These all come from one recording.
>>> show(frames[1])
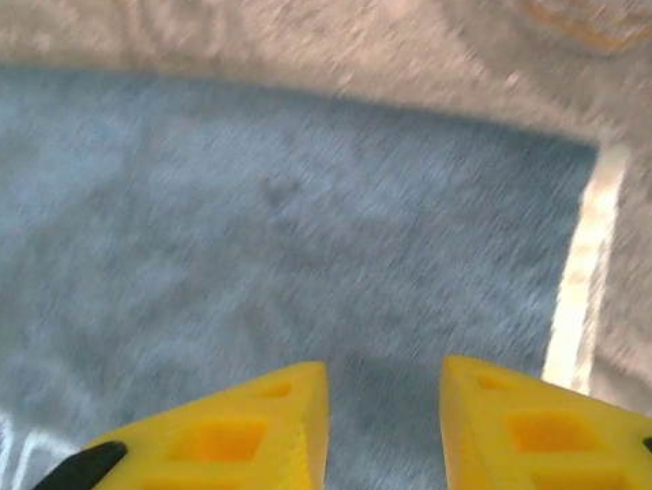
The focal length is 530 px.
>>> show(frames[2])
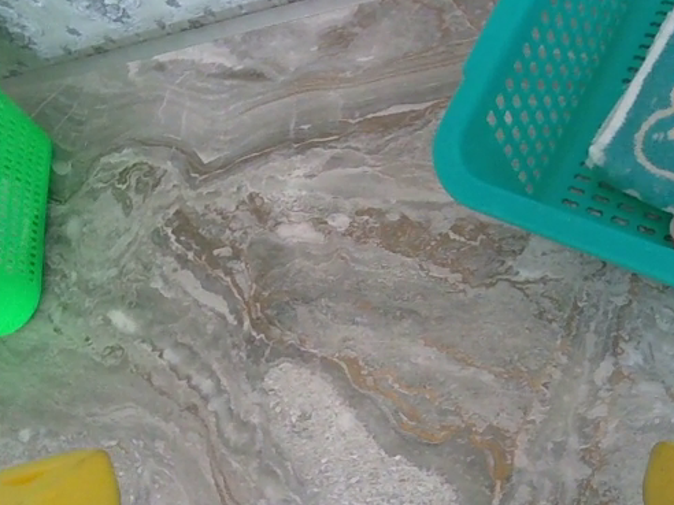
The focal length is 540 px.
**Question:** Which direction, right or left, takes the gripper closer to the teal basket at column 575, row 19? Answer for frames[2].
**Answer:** Right

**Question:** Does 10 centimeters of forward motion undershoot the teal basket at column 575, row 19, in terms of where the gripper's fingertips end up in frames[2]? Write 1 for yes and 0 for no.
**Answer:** 1

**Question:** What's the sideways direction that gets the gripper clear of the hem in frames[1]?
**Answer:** Left

